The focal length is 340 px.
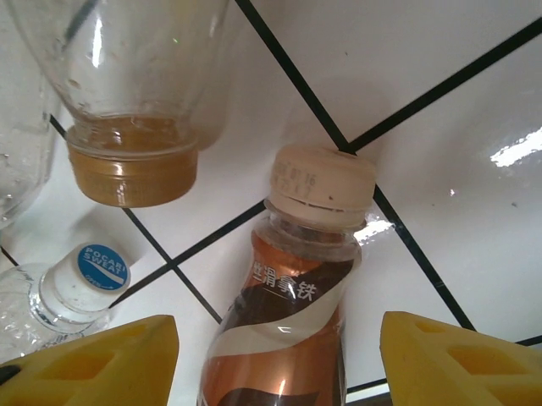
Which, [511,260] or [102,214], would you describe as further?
[102,214]

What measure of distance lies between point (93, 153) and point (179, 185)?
1.04 inches

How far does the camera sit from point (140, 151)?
0.318 feet

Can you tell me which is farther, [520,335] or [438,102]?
[520,335]

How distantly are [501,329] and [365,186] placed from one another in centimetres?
8.5

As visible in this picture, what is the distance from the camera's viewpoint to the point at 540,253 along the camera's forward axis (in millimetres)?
112

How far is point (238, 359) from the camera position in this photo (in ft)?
0.357

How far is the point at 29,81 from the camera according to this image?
0.145 m

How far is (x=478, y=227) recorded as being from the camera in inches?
4.51

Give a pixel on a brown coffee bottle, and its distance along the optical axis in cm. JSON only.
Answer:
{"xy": [292, 321], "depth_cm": 10.2}

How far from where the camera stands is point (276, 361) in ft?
0.341

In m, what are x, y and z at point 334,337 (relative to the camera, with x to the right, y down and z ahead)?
(0.021, 0.043, 0.110)

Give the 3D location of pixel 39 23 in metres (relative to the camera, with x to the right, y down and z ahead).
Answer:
(-0.089, -0.071, 0.128)

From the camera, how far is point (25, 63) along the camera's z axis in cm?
14.2

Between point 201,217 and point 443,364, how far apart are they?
0.357 ft

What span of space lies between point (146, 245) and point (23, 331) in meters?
0.123

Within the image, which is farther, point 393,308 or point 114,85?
point 393,308

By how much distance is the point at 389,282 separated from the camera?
13.3 cm
